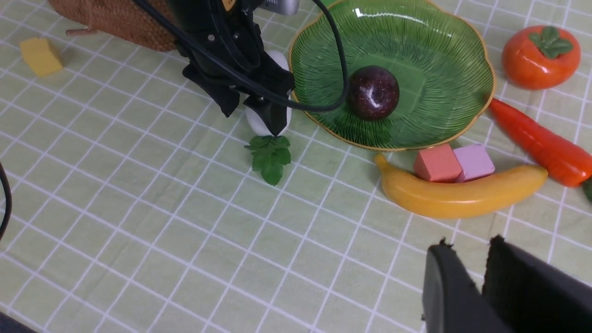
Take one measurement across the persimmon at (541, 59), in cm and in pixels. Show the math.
Real span ≈ 7.8 cm
Edges: (538, 25), (544, 89)
Span in the image = √((544 - 538)² + (89 - 25)²) = 64 px
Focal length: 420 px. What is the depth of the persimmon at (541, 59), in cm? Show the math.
Distance = focal length × real span / span in the image = 420 × 7.8 / 64 = 51.2 cm
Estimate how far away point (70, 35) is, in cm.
61.5
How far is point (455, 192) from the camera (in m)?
0.44
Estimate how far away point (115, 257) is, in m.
0.45
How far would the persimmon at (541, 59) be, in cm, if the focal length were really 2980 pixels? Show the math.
Distance = focal length × real span / span in the image = 2980 × 7.8 / 64 = 363.2 cm
